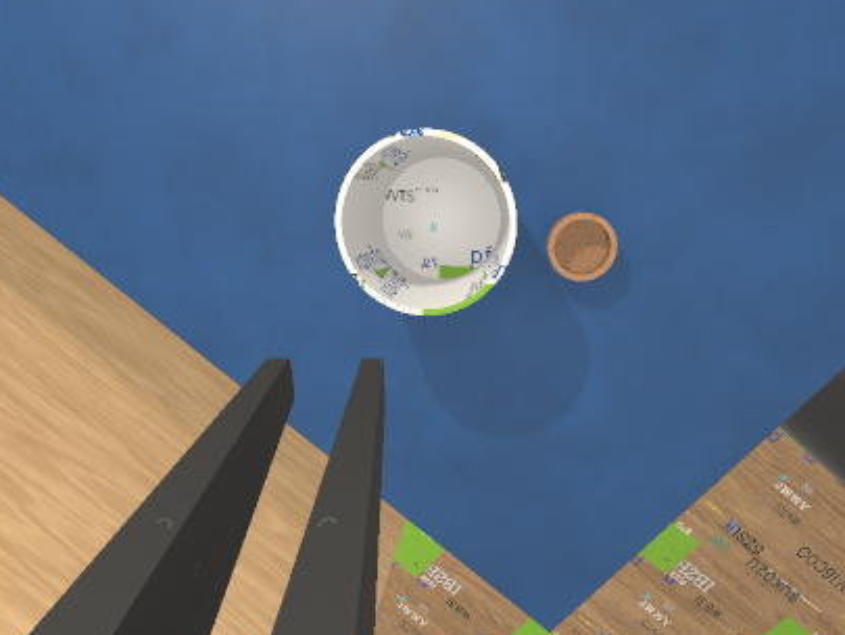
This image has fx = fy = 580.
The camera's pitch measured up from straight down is 15 deg.
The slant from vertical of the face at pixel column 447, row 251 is 90 deg.
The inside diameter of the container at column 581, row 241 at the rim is 3.1 cm.
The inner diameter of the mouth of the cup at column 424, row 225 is 8.1 cm.
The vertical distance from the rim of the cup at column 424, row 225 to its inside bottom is 6.3 cm.
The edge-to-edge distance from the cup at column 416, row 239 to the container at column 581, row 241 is 2.2 cm.
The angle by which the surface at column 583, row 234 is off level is 1 deg.
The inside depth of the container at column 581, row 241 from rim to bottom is 1.4 cm.
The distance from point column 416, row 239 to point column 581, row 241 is 9.5 cm.
